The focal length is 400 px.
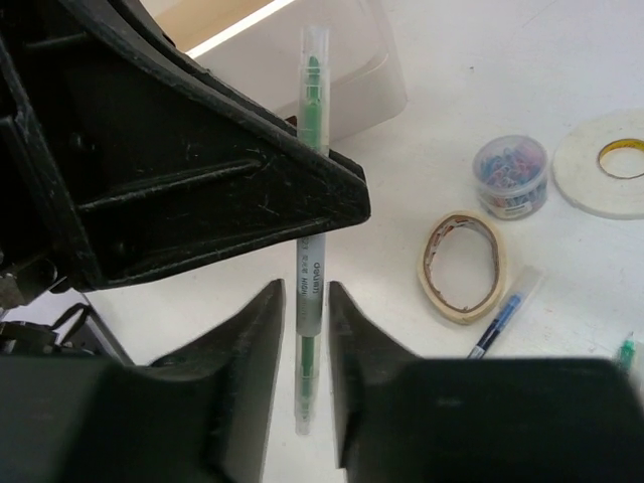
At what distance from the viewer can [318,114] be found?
0.116 m

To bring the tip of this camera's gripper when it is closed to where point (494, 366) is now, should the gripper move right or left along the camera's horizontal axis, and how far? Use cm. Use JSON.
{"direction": "right", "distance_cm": 2.1}

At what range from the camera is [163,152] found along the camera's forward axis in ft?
0.358

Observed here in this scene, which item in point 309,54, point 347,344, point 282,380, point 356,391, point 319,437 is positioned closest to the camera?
point 356,391

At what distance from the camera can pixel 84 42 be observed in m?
0.095

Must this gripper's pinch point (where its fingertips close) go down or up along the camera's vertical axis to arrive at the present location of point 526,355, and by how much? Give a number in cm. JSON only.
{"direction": "down", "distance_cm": 7.0}

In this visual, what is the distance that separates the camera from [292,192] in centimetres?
11.5

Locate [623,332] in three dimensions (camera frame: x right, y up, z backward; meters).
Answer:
(0.226, -0.064, -0.292)

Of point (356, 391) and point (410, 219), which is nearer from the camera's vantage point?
point (356, 391)

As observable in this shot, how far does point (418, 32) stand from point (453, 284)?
0.371 metres

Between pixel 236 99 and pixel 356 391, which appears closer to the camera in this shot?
pixel 356 391

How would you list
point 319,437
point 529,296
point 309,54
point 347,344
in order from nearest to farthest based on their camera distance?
1. point 347,344
2. point 309,54
3. point 529,296
4. point 319,437

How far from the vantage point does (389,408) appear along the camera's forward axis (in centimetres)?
4.7

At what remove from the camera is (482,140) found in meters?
0.418

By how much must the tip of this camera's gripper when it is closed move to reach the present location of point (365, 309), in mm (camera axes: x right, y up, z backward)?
(50, -45, -245)

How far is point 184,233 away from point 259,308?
0.106 ft

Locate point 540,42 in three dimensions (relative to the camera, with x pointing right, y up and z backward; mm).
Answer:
(246, 231, -439)

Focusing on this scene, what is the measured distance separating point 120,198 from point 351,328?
0.070 meters

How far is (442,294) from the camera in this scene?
1.199 ft

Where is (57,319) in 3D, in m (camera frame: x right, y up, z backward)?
(-0.407, -0.111, -0.600)

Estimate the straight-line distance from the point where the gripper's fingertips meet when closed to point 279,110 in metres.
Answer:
0.255

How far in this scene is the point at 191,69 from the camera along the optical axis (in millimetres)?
121

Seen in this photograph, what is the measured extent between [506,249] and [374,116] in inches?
8.97

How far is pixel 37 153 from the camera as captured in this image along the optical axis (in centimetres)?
9.5

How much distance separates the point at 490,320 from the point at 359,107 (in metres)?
0.282

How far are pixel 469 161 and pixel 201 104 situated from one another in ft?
1.206

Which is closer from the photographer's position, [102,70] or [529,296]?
[102,70]
